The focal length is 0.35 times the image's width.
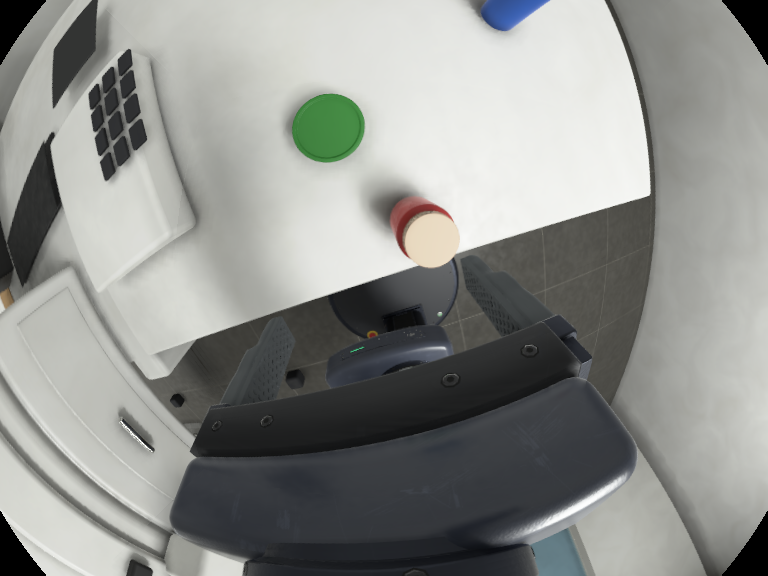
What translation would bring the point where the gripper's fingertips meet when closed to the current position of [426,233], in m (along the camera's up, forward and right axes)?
(0.069, 0.133, 0.054)

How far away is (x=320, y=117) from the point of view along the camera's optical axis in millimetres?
285

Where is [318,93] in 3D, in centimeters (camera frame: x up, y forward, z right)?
(28.8, 31.5, -9.7)

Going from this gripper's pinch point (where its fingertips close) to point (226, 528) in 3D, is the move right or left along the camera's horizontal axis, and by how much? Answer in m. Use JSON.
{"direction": "left", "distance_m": 0.027}

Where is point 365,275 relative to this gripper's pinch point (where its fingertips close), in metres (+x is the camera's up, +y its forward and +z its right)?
(0.029, 0.291, -0.024)

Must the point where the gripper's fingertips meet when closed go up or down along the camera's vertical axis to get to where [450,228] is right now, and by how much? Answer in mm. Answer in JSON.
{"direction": "up", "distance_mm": 75}

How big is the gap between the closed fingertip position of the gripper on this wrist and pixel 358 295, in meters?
0.986

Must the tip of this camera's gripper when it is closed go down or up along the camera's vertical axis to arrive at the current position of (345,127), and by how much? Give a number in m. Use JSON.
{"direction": "up", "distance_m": 0.211}

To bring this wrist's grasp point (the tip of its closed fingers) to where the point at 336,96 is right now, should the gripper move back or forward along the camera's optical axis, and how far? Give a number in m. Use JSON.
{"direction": "forward", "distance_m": 0.117}

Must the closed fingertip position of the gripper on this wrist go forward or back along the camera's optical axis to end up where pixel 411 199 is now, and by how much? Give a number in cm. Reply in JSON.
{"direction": "forward", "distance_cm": 20.3}

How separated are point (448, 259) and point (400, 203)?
0.406 ft

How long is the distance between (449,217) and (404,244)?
0.067 meters

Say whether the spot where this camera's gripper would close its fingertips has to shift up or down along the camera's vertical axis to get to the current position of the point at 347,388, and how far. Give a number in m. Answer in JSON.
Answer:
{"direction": "down", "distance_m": 0.018}

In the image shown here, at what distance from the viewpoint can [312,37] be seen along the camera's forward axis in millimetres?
270

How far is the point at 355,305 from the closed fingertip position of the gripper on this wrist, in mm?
1010

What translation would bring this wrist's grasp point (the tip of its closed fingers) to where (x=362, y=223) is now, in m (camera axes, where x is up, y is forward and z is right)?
(0.109, 0.252, -0.027)

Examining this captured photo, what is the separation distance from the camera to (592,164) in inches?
14.62

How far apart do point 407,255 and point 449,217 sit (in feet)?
0.229

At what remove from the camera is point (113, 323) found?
0.454 meters

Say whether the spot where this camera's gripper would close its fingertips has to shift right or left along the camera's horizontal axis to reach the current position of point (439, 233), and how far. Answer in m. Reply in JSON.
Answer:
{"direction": "right", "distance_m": 0.069}
